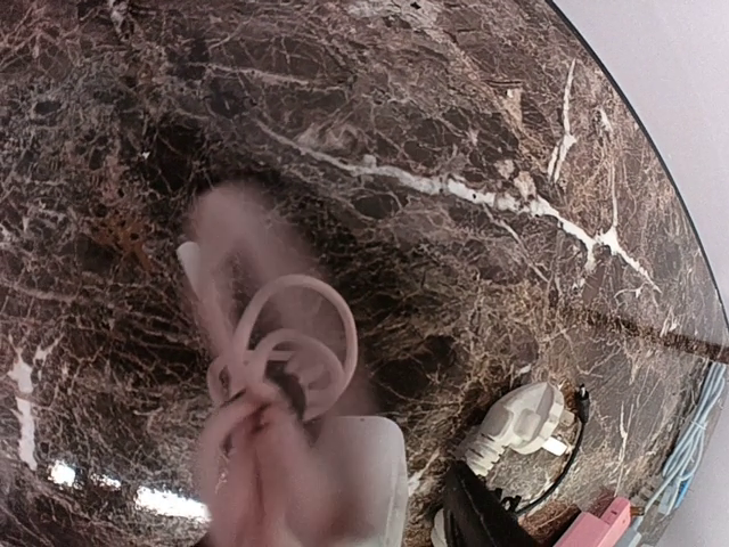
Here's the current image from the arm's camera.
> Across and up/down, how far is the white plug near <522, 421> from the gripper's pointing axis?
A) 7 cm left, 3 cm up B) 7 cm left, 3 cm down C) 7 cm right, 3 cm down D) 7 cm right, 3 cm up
C) 7 cm right, 3 cm down
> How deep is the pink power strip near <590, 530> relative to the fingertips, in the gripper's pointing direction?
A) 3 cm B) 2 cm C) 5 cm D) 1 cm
C) 5 cm
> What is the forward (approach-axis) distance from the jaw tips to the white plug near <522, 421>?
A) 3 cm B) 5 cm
B) 5 cm
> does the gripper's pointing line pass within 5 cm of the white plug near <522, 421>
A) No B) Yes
A) No
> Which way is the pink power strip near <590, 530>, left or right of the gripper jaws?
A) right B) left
A) right
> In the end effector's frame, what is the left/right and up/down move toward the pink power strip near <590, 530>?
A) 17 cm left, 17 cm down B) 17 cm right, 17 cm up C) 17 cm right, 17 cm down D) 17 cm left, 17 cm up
C) 17 cm right, 17 cm down
